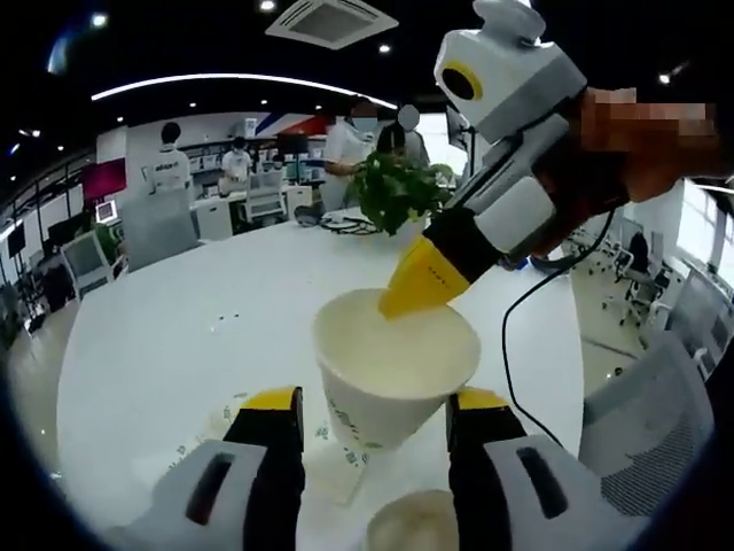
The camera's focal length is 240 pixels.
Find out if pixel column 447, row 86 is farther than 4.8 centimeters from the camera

Yes

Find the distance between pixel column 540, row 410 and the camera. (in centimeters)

23.4

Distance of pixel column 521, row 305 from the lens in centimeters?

47.7

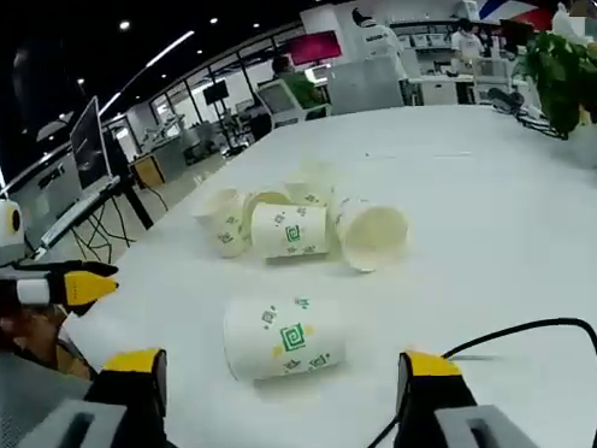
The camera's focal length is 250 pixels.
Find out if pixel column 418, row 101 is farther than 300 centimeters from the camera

No

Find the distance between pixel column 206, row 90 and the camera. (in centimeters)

373.8

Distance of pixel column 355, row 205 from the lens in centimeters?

26.5

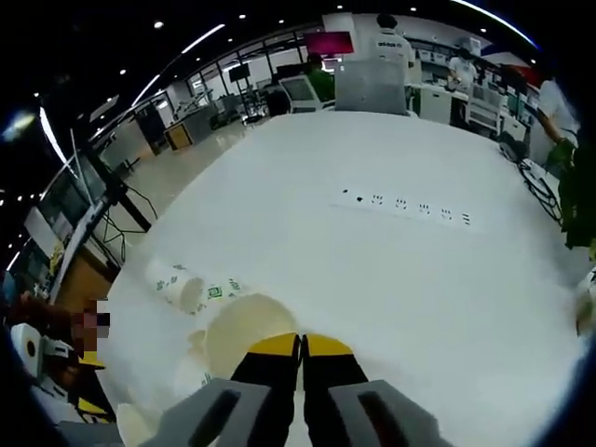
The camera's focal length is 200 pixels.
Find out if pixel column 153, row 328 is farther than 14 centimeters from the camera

Yes

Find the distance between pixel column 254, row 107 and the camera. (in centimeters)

381.3

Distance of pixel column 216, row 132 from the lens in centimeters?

378.5

